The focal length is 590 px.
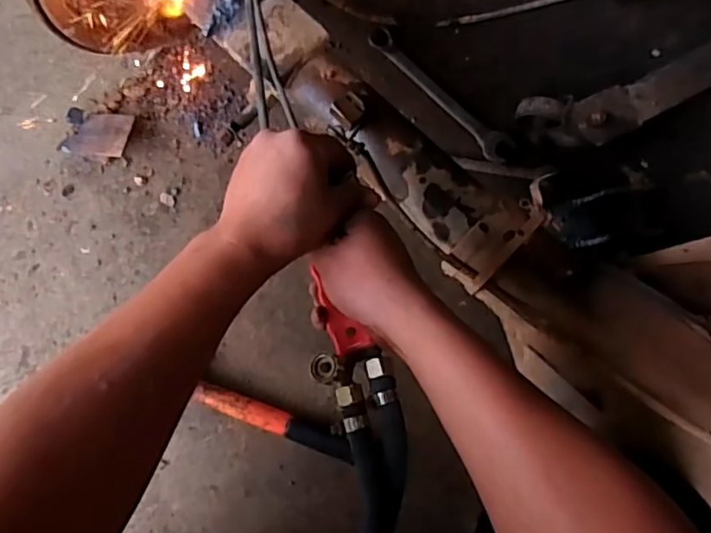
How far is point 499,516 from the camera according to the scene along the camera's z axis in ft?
1.156

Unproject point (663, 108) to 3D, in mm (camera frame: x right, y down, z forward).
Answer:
(370, -192, 696)

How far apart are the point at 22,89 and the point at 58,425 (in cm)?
66.1

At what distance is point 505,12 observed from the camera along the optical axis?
30.59 inches

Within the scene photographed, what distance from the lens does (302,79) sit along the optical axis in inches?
23.21

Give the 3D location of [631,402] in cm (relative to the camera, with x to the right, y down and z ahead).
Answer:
(20.5, 10.0, 44.5)

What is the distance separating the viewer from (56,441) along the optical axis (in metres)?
0.302

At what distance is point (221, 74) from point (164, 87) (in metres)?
0.080

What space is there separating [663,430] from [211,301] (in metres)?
0.333

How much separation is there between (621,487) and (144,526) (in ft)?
1.875

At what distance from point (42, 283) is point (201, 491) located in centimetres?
32.9

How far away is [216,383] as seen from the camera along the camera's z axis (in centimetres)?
72.2

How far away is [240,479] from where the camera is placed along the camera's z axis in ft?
2.328

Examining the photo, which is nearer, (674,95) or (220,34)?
(220,34)

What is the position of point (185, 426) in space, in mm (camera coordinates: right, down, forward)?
(-204, 189, 717)

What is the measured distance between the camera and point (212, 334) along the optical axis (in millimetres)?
380

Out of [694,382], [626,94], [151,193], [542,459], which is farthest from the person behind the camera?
[151,193]

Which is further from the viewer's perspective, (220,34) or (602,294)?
(220,34)

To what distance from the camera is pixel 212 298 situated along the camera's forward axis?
0.370m

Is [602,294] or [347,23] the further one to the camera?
[347,23]

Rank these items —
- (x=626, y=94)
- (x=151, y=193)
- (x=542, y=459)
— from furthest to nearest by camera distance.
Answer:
(x=151, y=193) → (x=626, y=94) → (x=542, y=459)

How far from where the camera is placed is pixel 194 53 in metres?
0.794
